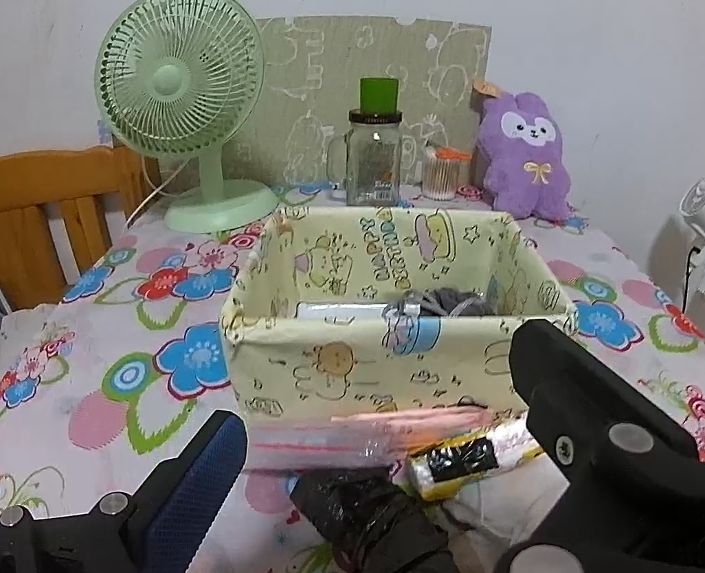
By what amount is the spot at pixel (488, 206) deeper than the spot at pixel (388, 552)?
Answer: 45.5 cm
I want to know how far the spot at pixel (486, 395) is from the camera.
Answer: 23.3 cm
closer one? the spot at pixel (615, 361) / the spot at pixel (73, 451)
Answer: The spot at pixel (73, 451)
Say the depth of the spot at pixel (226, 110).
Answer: 45.0 cm
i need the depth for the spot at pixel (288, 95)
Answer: 63.0 cm
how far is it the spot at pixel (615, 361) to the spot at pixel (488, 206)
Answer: 35.7 cm
